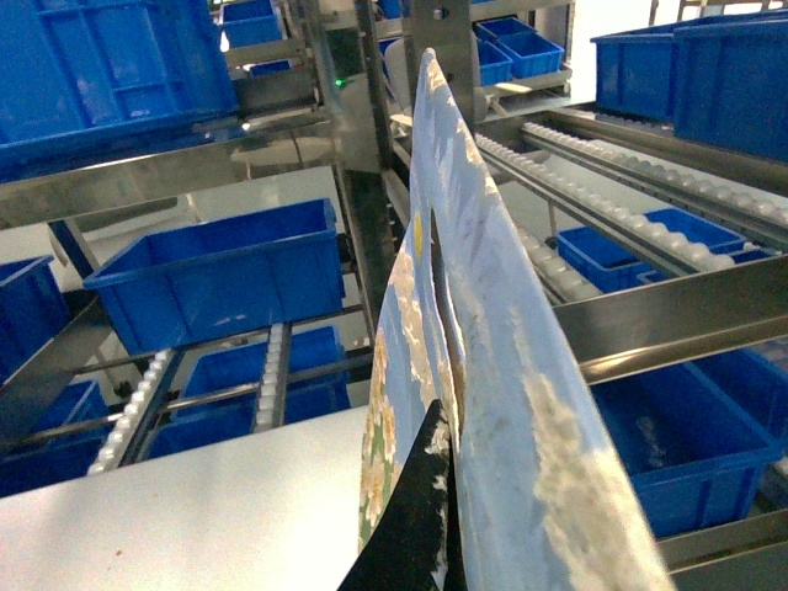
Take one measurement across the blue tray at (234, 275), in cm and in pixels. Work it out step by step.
True size ~ 43.3 cm
Opposite edges: (104, 302), (338, 254)
Size in pixels = sqrt((338 - 104)**2 + (302 - 254)**2) = 239 px
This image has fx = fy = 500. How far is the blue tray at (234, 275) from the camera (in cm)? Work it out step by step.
Depth = focal length * true size / size in pixels = 500 * 43.3 / 239 = 90.6 cm
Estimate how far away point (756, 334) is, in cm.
52.1
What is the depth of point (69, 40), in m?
0.407
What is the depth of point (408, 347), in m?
0.141
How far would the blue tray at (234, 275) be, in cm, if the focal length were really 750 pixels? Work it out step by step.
Depth = focal length * true size / size in pixels = 750 * 43.3 / 239 = 135.9 cm
